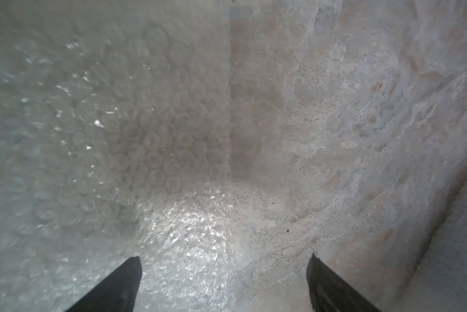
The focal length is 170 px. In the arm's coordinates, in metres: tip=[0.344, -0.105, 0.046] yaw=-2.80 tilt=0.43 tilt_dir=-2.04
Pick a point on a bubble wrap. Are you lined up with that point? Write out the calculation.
Bubble wrap: at (105, 89)
Going straight down, the gripper lands at: (213, 227)
Gap right in the image ≈ -0.056 m
Gap up in the image ≈ 0.084 m
Image right, in the arm's axes = (cos(yaw), sin(yaw)) = (cos(-2.80), sin(-2.80)) = (-0.942, -0.335)
Image up, in the arm's axes = (-sin(yaw), cos(yaw)) = (0.335, -0.942)
Move = gap right * image right + gap up * image up = -0.056 * (-0.942, -0.335) + 0.084 * (0.335, -0.942) = (0.081, -0.060) m
Target = tip + move = (0.344, -0.105) + (0.081, -0.060) = (0.425, -0.165) m
Distance to move = sqrt(0.081^2 + (-0.060)^2) = 0.101 m
Lined up (within 0.02 m)? 0.101 >= 0.02, so no
